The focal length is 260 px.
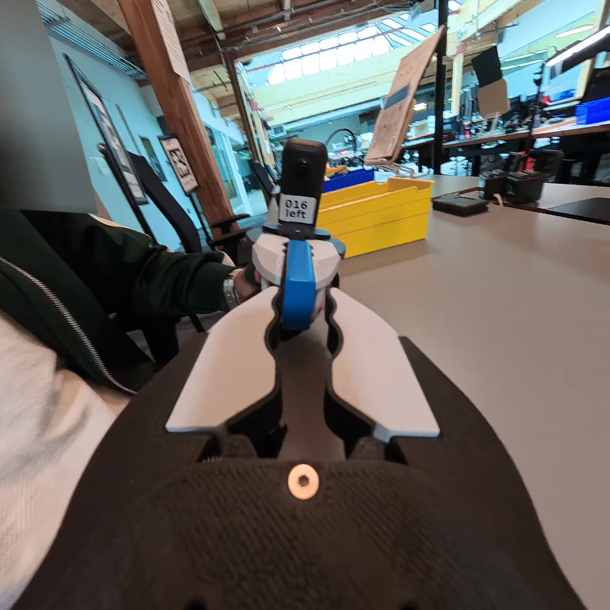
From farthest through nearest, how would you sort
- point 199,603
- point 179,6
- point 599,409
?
point 179,6, point 599,409, point 199,603

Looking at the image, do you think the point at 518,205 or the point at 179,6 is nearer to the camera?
the point at 518,205

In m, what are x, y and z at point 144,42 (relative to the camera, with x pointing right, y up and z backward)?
(-0.859, 1.404, -1.369)

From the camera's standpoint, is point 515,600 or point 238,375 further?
point 238,375

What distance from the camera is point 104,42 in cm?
377.3

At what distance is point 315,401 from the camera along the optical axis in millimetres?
228

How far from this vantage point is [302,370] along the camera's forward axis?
0.265m

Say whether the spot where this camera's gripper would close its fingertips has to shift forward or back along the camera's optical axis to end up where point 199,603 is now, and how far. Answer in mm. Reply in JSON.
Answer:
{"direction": "back", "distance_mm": 108}

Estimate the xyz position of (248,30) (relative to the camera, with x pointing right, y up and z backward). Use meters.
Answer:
(-0.977, 4.748, -4.434)

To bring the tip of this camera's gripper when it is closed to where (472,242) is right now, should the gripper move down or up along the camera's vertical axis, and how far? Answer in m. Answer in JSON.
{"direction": "up", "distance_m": 0.099}

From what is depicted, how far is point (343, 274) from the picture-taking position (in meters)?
0.443

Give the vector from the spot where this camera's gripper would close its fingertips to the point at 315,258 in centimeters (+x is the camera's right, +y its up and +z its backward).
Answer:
(0.8, 2.7, -4.2)

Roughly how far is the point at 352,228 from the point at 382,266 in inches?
3.63

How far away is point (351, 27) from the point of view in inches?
181.42

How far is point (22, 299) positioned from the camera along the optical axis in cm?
22.3

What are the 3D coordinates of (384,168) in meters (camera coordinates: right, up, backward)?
(0.382, 0.657, -1.229)

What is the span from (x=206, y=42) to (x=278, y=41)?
1.266 meters

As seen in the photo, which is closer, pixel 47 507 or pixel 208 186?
pixel 47 507

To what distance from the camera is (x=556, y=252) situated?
1.153 ft

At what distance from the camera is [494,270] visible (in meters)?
0.346

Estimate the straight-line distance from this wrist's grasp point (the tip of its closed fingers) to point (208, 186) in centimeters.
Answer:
187.5

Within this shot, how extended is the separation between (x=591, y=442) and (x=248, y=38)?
21.122 ft

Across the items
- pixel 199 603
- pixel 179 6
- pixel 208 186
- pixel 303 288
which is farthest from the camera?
pixel 179 6

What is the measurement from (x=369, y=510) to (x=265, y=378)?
1.64 inches

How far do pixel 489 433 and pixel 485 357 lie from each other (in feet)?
0.653

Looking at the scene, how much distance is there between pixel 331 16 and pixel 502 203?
241.79 inches

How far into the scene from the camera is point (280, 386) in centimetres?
7.8
